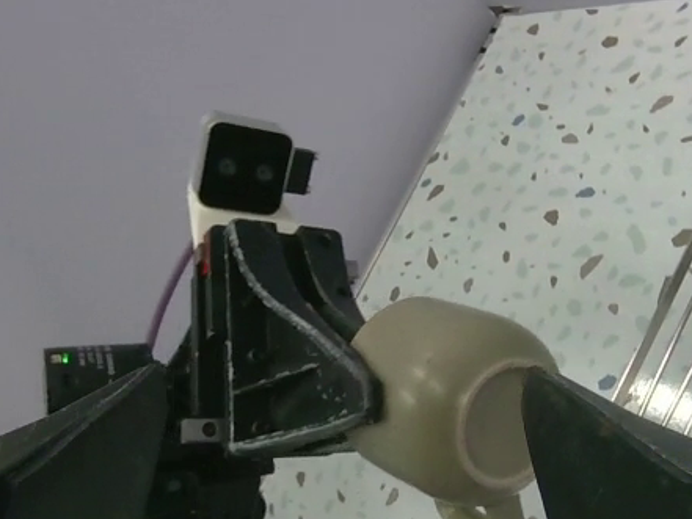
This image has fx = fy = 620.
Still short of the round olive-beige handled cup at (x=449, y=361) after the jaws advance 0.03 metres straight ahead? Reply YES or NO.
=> NO
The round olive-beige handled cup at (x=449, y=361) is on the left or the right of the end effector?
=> From what I can see, right.
